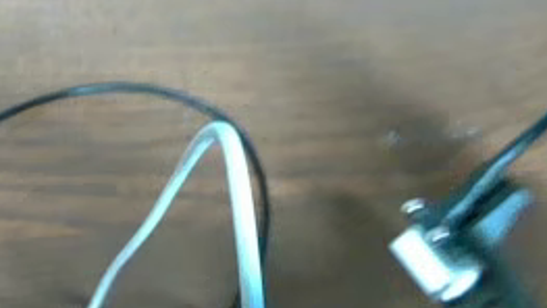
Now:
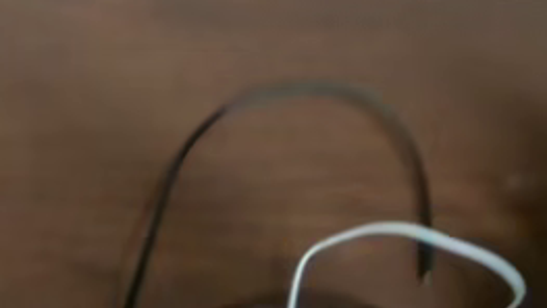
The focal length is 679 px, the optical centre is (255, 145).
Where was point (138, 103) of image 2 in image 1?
out of view
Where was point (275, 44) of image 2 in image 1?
out of view
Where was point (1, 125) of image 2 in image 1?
out of view
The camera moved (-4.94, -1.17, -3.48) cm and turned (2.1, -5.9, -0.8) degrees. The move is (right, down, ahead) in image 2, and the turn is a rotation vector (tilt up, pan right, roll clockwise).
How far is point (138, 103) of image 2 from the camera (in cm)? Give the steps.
Same point in image 1: out of view, so can't triangulate
Estimated depth: about 45.7 cm
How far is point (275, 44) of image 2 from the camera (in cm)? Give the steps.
Same point in image 1: out of view, so can't triangulate
Estimated depth: about 51.4 cm
